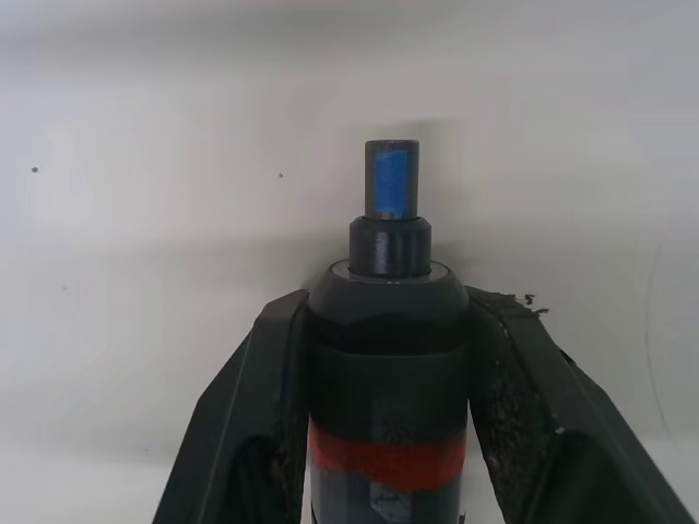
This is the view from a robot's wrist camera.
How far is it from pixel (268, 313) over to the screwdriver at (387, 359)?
2.4 cm.
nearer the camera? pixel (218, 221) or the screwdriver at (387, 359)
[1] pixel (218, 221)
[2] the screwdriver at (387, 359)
2
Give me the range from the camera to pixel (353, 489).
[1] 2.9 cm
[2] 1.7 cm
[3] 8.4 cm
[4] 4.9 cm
3
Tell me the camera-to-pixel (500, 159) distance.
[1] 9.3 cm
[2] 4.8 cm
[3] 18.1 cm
1
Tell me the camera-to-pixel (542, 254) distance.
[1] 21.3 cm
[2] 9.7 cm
2
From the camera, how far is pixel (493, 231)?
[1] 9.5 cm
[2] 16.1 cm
1
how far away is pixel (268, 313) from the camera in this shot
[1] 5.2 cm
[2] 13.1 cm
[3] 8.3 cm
3
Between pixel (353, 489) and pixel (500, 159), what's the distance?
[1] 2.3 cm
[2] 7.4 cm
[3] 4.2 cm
2
